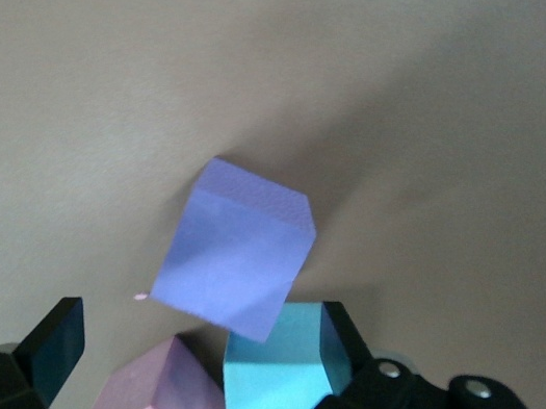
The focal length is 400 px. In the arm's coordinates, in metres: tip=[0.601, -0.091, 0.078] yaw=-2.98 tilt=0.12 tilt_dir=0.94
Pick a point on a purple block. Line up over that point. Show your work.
Purple block: pixel (243, 237)
Spot straight below the gripper: (209, 294)
Offset right in the picture: about 0.016 m
Offset up in the picture: about 0.028 m
Picture right, in the arm's axes = (cos(yaw), sin(yaw)) = (cos(-2.98), sin(-2.98)) = (-0.987, -0.161)
Picture up, in the arm's axes = (-sin(yaw), cos(yaw)) = (0.161, -0.987)
Move = offset right * picture right + offset up * picture up = 0.016 * (-0.987, -0.161) + 0.028 * (0.161, -0.987) = (-0.011, -0.030) m
Target = tip + move = (0.601, -0.091) + (-0.011, -0.030) = (0.590, -0.121) m
Distance to move = sqrt((-0.011)^2 + (-0.030)^2) = 0.032 m
Lined up before the move (within 0.02 m)? 0.032 >= 0.02, so no
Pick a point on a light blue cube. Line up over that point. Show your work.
Light blue cube: pixel (277, 377)
Spot straight below the gripper: (209, 294)
Offset right in the picture: about 0.031 m
Offset up in the picture: about -0.045 m
Picture right, in the arm's axes = (cos(yaw), sin(yaw)) = (cos(-2.98), sin(-2.98)) = (-0.987, -0.161)
Picture up, in the arm's axes = (-sin(yaw), cos(yaw)) = (0.161, -0.987)
Move = offset right * picture right + offset up * picture up = 0.031 * (-0.987, -0.161) + (-0.045) * (0.161, -0.987) = (-0.038, 0.039) m
Target = tip + move = (0.601, -0.091) + (-0.038, 0.039) = (0.563, -0.052) m
Distance to move = sqrt((-0.038)^2 + 0.039^2) = 0.054 m
Lined up before the move (within 0.02 m)? 0.054 >= 0.02, so no
